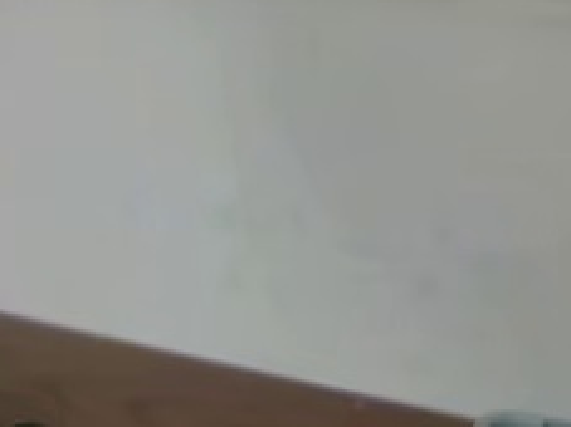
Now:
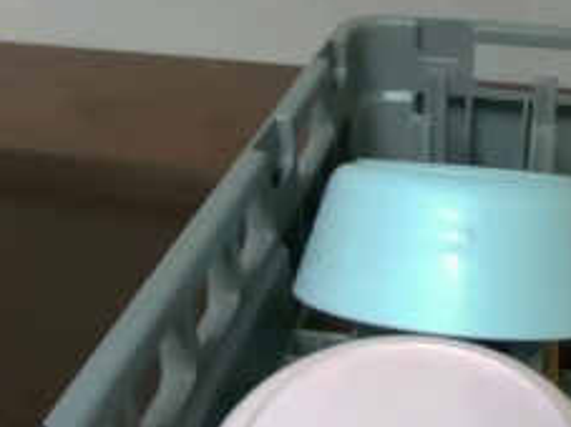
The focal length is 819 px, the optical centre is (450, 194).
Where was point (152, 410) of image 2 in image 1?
out of view
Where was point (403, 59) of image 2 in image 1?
out of view
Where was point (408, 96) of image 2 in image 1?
out of view
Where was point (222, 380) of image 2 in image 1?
out of view
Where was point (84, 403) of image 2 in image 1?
out of view
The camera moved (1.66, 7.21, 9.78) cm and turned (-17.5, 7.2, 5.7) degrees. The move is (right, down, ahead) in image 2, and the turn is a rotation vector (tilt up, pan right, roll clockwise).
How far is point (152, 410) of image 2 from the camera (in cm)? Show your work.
Same point in image 1: out of view, so can't triangulate
Estimated depth ~ 23.8 cm
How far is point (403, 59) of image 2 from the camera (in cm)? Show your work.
Same point in image 1: out of view, so can't triangulate
Estimated depth ~ 44.0 cm
